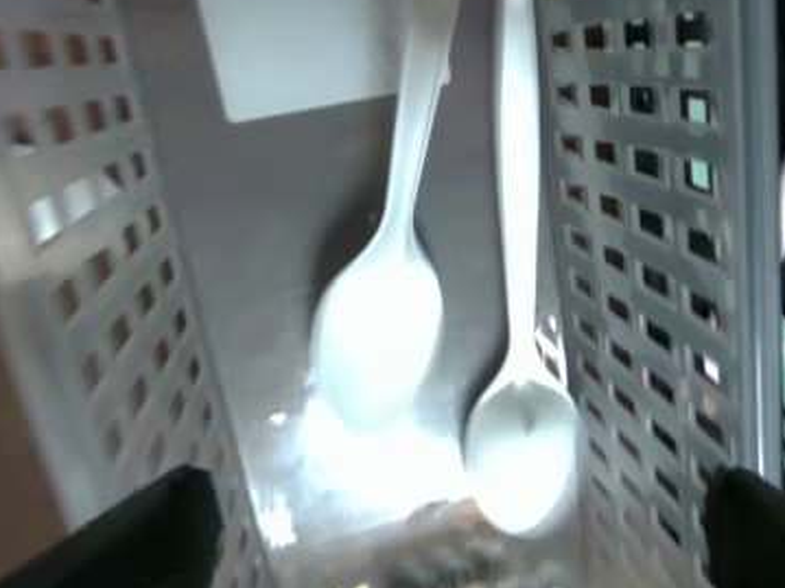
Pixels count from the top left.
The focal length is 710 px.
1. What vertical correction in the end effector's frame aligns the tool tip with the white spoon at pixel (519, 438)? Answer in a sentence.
You'd move 78 mm down.
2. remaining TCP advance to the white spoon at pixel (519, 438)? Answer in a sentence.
I'd say 105 mm.
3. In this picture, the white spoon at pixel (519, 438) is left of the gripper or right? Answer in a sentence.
I'd say right.
